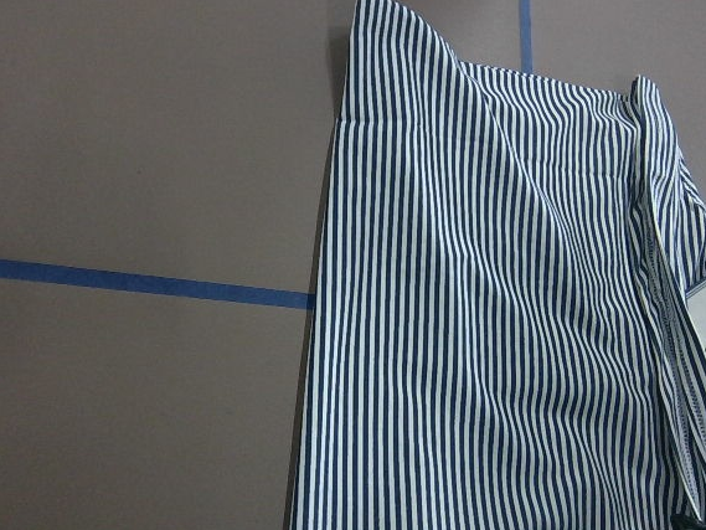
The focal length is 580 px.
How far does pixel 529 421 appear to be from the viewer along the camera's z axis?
368mm

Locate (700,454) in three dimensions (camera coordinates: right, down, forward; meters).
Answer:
(0.234, 0.128, 0.387)

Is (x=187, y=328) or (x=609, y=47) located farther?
(x=609, y=47)

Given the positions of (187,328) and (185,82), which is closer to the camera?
(187,328)

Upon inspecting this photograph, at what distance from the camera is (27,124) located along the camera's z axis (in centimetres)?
32.4

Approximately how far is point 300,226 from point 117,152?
114 mm

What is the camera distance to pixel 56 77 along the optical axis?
334 mm

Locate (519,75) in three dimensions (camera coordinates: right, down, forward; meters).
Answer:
(0.125, -0.143, 0.434)

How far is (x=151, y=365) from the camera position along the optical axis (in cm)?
31.4

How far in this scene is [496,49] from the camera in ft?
1.427

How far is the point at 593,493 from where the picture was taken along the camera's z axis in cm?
36.6

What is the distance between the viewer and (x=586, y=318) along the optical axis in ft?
1.293

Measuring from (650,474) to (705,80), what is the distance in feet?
1.099

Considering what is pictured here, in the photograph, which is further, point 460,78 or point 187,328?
point 460,78

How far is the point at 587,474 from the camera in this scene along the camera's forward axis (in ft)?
1.208

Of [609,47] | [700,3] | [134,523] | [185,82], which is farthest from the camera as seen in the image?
[700,3]

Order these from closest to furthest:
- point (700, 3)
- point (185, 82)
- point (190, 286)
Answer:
point (190, 286) < point (185, 82) < point (700, 3)

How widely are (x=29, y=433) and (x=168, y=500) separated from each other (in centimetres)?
7.7

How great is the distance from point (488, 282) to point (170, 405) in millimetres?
208

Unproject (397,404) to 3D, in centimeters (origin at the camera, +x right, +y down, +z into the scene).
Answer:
(2.7, 8.3, 34.7)

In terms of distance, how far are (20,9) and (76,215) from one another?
0.430 ft

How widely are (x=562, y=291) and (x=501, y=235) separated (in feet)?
0.186

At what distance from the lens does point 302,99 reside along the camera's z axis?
376mm
